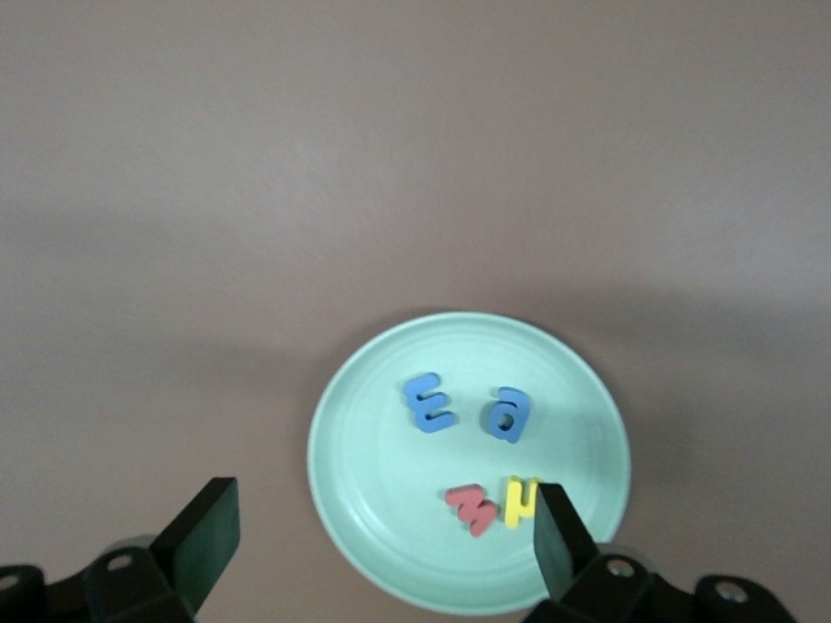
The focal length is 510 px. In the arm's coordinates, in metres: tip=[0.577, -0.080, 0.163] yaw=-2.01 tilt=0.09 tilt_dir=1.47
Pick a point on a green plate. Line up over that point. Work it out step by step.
Green plate: pixel (382, 474)
Going straight down, the gripper lands at: (426, 381)
Gap right in the image ≈ -0.032 m
Gap up in the image ≈ -0.067 m
Image right, in the arm's axes = (cos(yaw), sin(yaw)) = (cos(-2.01), sin(-2.01)) = (-0.425, -0.905)
Image up, in the arm's axes = (-sin(yaw), cos(yaw)) = (0.905, -0.425)
Move = gap right × image right + gap up × image up = -0.032 × (-0.425, -0.905) + (-0.067) × (0.905, -0.425) = (-0.047, 0.057) m
Target = tip + move = (0.577, -0.080) + (-0.047, 0.057) = (0.530, -0.023) m
Length of the move = √((-0.047)² + 0.057²) = 0.074 m
Lined up before moving (within 0.02 m)? 0.074 ≥ 0.02, so no
